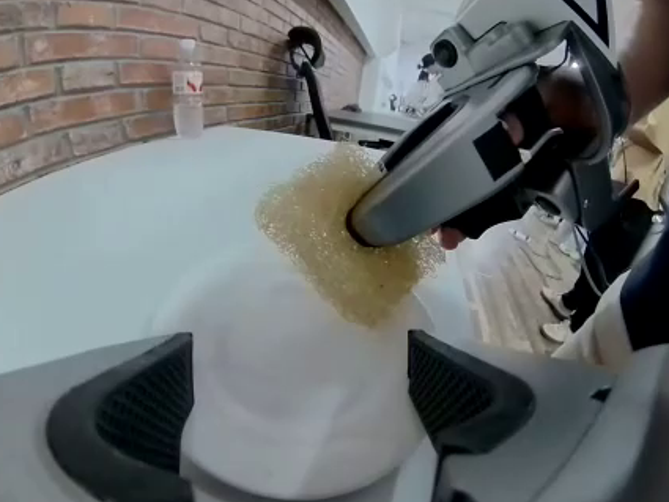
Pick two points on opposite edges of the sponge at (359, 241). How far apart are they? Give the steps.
Actual size ≈ 8.8 cm
Edges: (296, 171), (407, 294)
Apparent size = √((407 − 296)² + (294 − 171)²) = 166 px
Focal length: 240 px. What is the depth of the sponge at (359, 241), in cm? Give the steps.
Distance = focal length × actual size / apparent size = 240 × 8.8 / 166 = 12.7 cm
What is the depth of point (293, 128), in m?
1.221
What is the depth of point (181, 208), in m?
0.236
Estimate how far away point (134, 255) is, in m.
0.165
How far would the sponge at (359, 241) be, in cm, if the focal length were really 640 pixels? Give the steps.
Distance = focal length × actual size / apparent size = 640 × 8.8 / 166 = 33.9 cm
